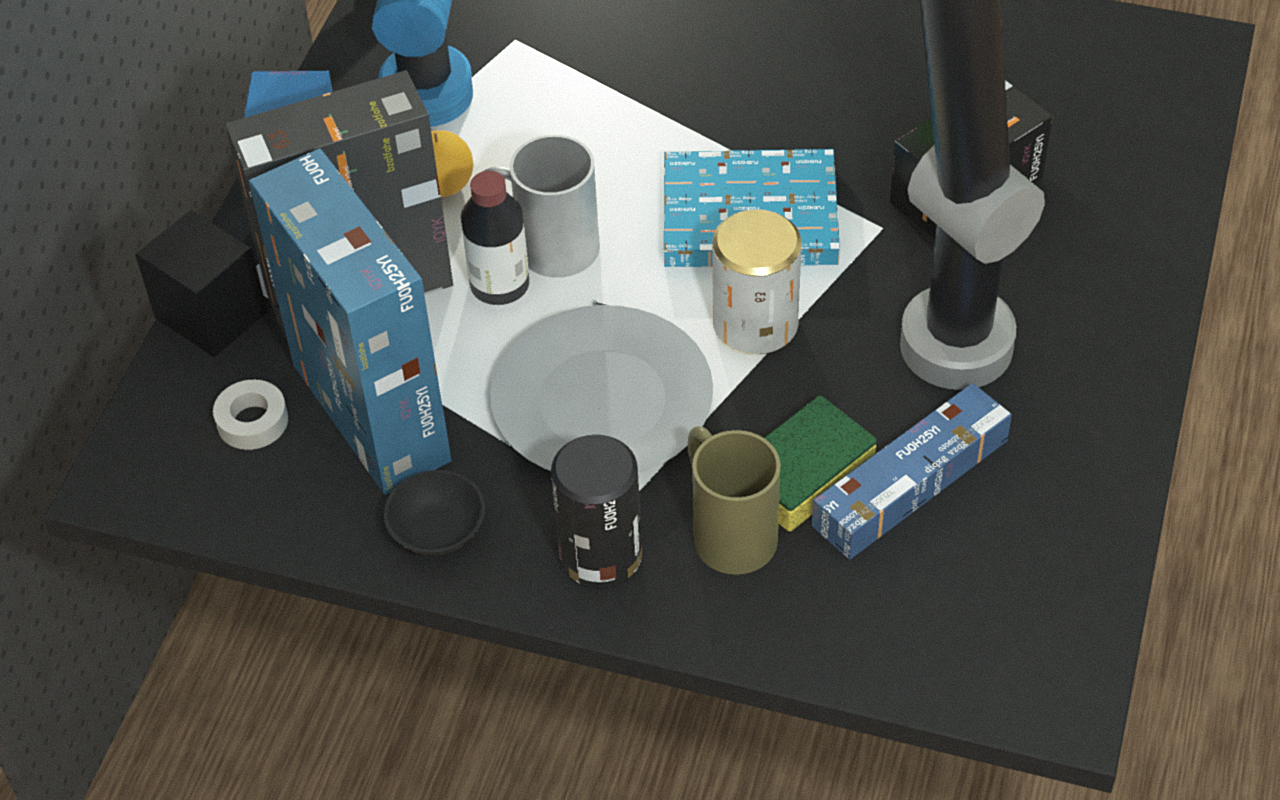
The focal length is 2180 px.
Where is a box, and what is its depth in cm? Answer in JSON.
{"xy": [748, 186], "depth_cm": 196.8}
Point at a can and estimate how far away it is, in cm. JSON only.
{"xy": [597, 510], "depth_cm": 164.5}
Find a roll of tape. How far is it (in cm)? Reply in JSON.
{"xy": [254, 429], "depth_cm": 181.8}
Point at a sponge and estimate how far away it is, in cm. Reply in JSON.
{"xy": [816, 456], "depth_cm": 176.4}
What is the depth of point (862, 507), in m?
1.728
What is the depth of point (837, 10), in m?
2.147
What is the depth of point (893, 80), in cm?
208.3
